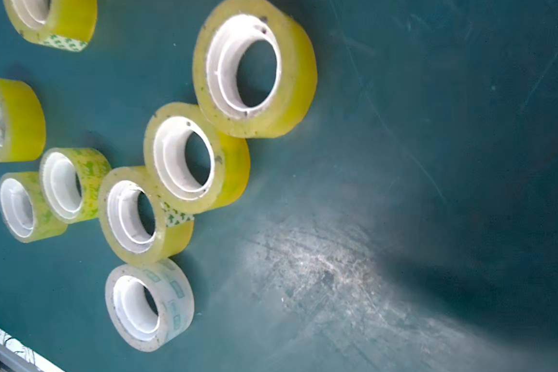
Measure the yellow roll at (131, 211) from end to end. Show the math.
Physical size ≈ 5.1 cm
Edges: (102, 182), (173, 254)
Apparent size = √((173 - 102)² + (254 - 182)²) = 101 px
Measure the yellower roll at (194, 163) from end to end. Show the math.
Physical size ≈ 5.1 cm
Edges: (146, 129), (240, 195)
Apparent size = √((240 - 146)² + (195 - 129)²) = 115 px
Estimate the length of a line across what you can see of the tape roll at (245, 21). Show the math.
Physical size ≈ 5.1 cm
Edges: (193, 65), (315, 65)
Apparent size = 315 - 193 = 122 px
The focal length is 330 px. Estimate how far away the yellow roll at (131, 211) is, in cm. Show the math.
Depth = focal length × physical size / apparent size = 330 × 5.1 / 101 = 16.7 cm
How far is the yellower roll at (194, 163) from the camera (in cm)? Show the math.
Depth = focal length × physical size / apparent size = 330 × 5.1 / 115 = 14.6 cm
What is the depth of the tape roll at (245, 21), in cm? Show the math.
Depth = focal length × physical size / apparent size = 330 × 5.1 / 122 = 13.8 cm
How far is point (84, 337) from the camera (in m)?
0.229
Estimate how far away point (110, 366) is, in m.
0.224
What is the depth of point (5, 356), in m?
0.283
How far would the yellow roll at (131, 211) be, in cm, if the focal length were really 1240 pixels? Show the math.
Depth = focal length × physical size / apparent size = 1240 × 5.1 / 101 = 62.6 cm
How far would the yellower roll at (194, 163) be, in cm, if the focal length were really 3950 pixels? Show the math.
Depth = focal length × physical size / apparent size = 3950 × 5.1 / 115 = 175.2 cm
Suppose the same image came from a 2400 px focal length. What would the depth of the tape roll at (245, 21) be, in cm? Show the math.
Depth = focal length × physical size / apparent size = 2400 × 5.1 / 122 = 100.3 cm
